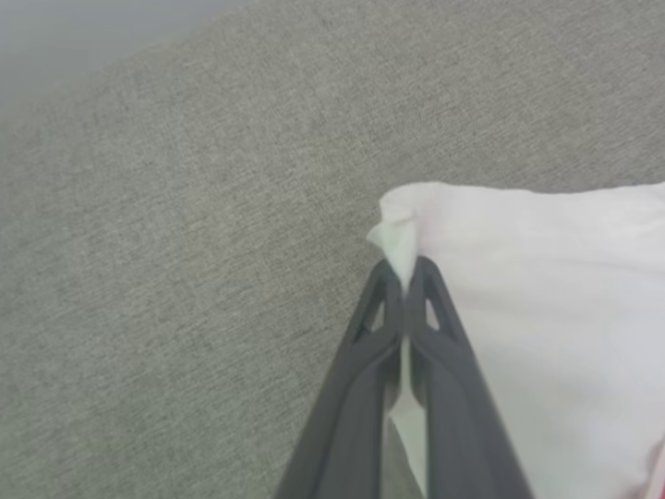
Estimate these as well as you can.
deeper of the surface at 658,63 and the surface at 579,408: surface at 658,63
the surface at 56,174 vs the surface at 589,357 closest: surface at 589,357
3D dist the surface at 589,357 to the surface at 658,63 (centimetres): 13.2
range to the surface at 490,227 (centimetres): 15.0
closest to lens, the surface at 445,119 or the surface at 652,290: surface at 652,290
